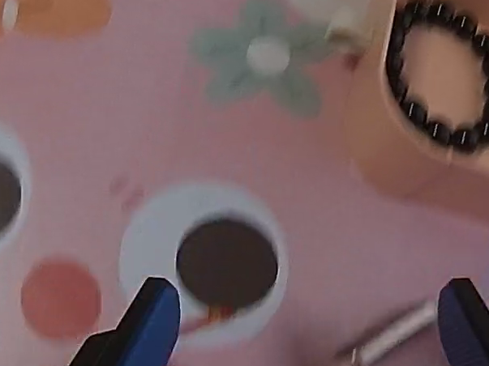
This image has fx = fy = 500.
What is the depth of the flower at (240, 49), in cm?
25.2
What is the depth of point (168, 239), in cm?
19.7
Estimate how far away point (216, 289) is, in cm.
19.4
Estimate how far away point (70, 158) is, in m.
0.200
